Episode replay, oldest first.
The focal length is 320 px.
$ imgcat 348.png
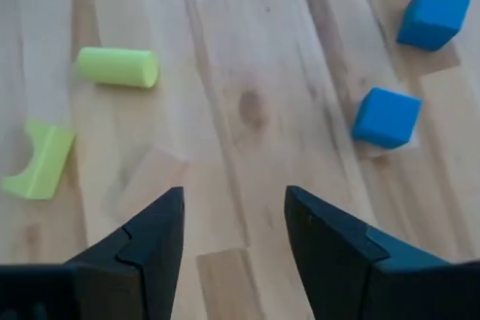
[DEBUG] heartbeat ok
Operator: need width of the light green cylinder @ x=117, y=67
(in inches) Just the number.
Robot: 1.1
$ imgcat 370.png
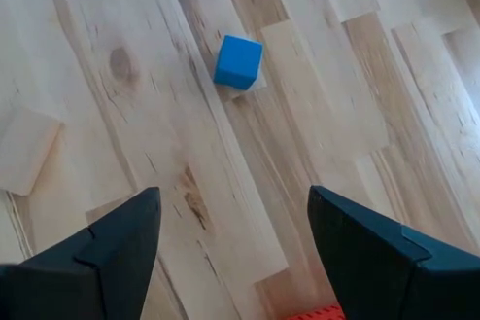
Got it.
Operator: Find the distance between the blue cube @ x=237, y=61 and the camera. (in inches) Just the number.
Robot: 9.5
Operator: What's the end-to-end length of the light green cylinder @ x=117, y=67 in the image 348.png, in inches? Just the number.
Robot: 2.7
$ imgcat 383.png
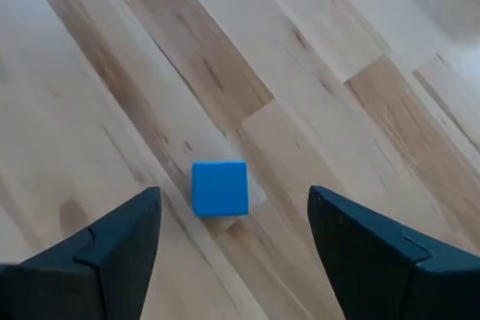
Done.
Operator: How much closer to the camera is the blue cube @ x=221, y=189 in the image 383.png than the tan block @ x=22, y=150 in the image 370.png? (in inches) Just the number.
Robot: 2.1
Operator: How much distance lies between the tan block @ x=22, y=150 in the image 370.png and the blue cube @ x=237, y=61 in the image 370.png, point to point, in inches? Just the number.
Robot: 6.8
